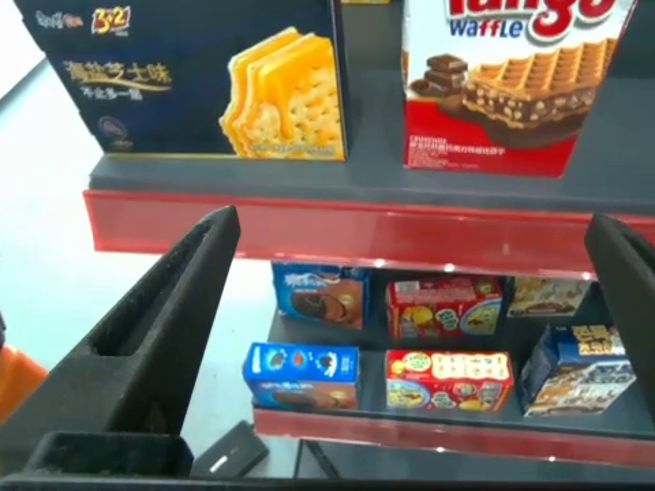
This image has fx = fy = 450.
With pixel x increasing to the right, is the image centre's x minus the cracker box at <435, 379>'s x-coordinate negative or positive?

Negative

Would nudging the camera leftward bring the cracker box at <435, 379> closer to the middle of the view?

No

